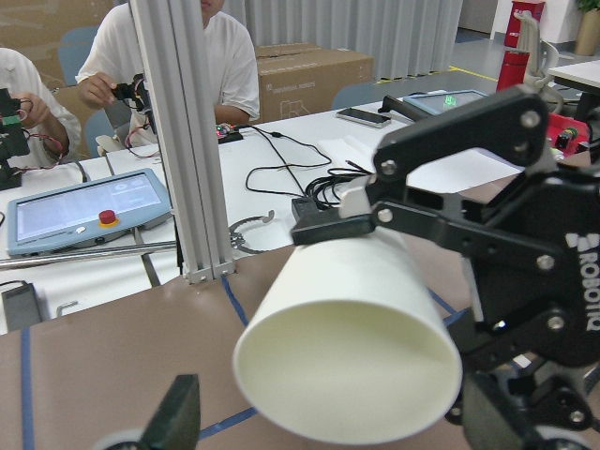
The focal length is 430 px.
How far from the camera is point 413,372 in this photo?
0.176 m

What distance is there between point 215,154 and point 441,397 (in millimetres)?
408

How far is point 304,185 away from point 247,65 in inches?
28.97

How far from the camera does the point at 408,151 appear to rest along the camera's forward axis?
6.49 inches

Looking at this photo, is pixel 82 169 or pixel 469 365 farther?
pixel 82 169

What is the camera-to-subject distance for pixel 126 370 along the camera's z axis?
484mm

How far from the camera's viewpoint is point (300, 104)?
118.97 inches

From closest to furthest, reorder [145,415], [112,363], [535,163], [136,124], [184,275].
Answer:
[535,163], [145,415], [112,363], [184,275], [136,124]

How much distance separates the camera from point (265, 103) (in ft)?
9.449

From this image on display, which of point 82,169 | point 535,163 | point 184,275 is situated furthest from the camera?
point 82,169

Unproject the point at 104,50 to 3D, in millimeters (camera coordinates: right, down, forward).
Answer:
(-617, -552, 1355)

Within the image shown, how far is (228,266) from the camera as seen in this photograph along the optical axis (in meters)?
0.603

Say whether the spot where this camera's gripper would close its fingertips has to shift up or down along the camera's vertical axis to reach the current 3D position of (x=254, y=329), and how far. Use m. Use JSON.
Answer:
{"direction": "up", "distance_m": 0.019}

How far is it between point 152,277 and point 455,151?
2.156 ft

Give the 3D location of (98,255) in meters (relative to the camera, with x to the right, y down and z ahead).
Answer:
(-0.357, 0.050, 0.763)

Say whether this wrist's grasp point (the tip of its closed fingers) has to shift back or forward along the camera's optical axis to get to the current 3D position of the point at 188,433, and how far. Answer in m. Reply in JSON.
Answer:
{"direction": "back", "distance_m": 0.029}

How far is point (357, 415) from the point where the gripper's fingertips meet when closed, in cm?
3.4

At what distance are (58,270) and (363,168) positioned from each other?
686 millimetres

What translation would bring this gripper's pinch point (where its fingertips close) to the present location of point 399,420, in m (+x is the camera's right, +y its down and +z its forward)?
(0.027, 0.021, 0.017)

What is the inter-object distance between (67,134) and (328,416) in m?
1.412

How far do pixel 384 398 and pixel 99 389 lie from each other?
392 mm

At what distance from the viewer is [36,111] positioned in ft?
3.804

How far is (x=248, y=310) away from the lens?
0.561 meters

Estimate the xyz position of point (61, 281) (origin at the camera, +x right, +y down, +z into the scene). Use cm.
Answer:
(-39.9, 9.1, 71.9)

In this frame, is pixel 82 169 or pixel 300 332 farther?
pixel 82 169

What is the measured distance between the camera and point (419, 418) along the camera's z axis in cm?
17.2

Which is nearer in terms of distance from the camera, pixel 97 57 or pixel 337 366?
pixel 337 366
